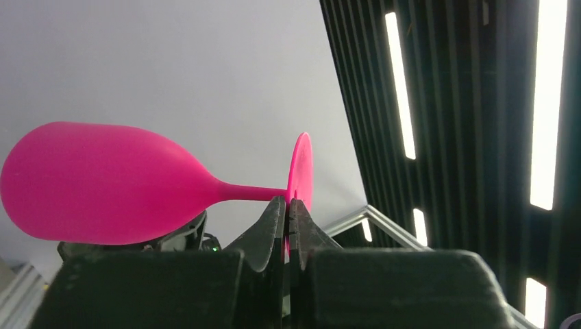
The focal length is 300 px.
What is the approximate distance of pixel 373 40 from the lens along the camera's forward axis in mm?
2580

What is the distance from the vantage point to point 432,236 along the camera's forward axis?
2817 mm

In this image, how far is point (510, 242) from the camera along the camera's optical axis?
6.907 ft

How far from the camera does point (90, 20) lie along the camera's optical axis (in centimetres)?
62.5

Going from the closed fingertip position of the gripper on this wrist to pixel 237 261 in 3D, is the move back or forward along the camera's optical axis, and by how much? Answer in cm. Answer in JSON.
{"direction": "back", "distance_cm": 11.3}

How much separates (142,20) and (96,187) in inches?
26.03

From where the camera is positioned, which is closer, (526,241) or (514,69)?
(514,69)

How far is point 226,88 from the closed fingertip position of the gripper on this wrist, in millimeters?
667

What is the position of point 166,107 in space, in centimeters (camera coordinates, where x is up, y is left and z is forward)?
(14.0, 30.3, 72.3)

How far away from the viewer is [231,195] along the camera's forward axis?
0.532 feet

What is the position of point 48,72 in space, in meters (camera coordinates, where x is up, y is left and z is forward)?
(0.197, 0.516, 0.624)

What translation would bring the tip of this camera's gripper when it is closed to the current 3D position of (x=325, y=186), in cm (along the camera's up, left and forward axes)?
(-5.1, -11.4, 80.3)

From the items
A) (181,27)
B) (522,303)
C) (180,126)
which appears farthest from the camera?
(522,303)

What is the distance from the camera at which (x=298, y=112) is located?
33.37 inches

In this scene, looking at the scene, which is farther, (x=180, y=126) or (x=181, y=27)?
(x=180, y=126)

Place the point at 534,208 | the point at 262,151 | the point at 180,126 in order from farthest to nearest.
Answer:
the point at 534,208 > the point at 262,151 > the point at 180,126

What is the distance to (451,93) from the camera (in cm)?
213.0

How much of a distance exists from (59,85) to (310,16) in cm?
61.6

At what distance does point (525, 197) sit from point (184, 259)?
244.1 centimetres

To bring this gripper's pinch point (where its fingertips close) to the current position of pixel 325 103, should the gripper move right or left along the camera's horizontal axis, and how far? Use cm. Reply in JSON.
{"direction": "right", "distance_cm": 10.5}

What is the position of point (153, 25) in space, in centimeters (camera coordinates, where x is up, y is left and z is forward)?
(31.8, 31.0, 66.7)

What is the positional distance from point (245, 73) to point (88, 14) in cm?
35.5

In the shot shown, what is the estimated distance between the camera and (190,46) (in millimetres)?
705

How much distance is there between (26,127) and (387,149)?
2794 millimetres

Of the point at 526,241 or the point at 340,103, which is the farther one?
the point at 526,241

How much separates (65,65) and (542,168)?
2213 millimetres

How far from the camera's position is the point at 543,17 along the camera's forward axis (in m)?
1.419
